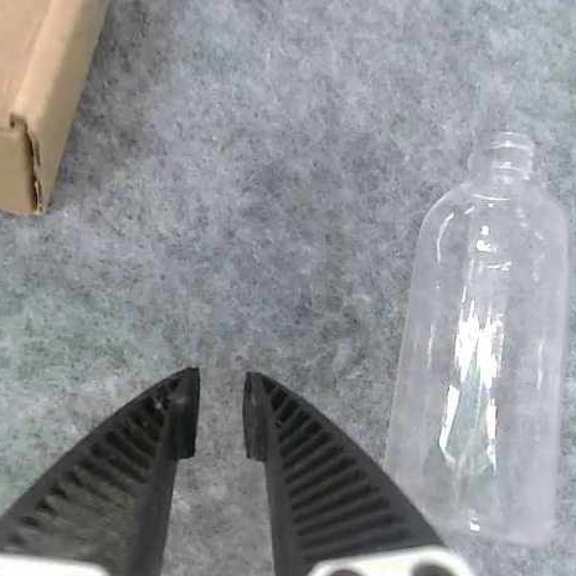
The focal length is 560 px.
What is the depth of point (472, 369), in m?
0.177
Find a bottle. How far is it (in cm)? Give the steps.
Position in the image: (471, 453)
Opposite edges: (466, 530), (493, 134)
Apparent span = √((493 − 466)² + (530 − 134)²) = 397 px
True span ≈ 13.2 cm
Depth = focal length × true span / apparent span = 560 × 13.2 / 397 = 18.6 cm
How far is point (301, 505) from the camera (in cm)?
9.4
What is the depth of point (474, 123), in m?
0.197
